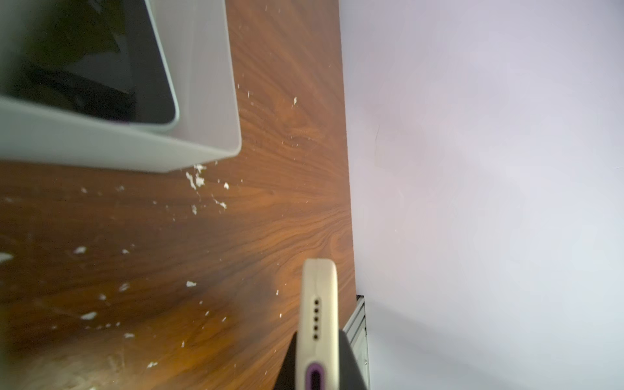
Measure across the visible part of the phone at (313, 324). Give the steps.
True size ≈ 1.2 cm
Endpoints: (298, 324), (338, 324)
Size in the image = 338 − 298 = 40 px
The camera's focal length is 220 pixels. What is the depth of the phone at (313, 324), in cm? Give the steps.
Distance from the camera = focal length × true size ÷ size in the image = 220 × 1.2 ÷ 40 = 6.6 cm
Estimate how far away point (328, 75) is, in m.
0.417
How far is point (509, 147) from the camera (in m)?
0.398
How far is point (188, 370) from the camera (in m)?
0.139
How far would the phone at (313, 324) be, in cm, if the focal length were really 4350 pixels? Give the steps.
Distance from the camera = focal length × true size ÷ size in the image = 4350 × 1.2 ÷ 40 = 130.5 cm
